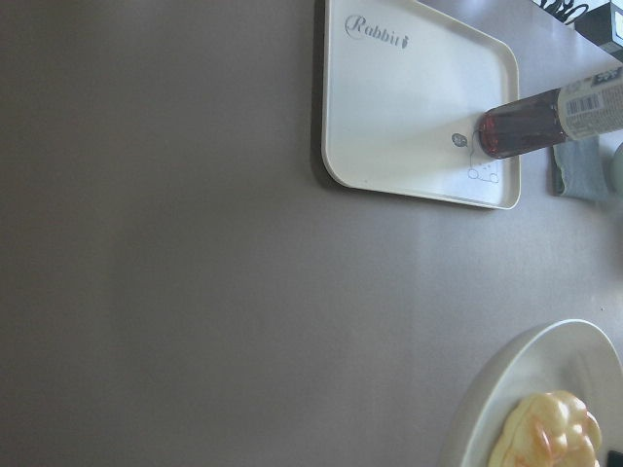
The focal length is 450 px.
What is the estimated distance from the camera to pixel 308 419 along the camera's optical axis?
412 mm

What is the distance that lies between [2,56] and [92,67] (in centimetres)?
5.6

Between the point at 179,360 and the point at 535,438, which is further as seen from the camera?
the point at 179,360

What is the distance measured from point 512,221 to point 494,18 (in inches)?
10.87

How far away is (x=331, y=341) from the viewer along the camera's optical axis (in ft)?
1.418

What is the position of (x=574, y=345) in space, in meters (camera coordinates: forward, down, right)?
(0.303, 0.074, 0.176)

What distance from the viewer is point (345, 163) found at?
45.3 cm

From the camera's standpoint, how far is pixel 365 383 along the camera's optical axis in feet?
1.478

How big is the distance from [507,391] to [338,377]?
0.181 m

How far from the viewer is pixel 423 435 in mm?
490

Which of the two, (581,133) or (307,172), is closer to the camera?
(307,172)

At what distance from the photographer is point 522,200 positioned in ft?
2.028

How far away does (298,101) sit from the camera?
431 millimetres

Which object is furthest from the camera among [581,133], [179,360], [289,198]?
[581,133]

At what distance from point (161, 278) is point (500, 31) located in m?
0.557

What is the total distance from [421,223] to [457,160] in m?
0.099

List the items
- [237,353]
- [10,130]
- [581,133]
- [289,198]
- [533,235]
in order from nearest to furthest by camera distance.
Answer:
1. [10,130]
2. [237,353]
3. [289,198]
4. [581,133]
5. [533,235]

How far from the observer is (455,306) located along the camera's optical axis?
0.531 meters

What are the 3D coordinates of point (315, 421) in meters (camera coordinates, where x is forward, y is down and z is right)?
(0.417, 0.171, 0.004)

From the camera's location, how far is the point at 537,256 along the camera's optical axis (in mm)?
630

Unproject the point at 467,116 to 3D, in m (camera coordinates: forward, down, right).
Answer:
(0.563, -0.149, 0.194)

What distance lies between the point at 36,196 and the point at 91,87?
0.090 m

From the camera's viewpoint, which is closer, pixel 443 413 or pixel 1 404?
pixel 1 404
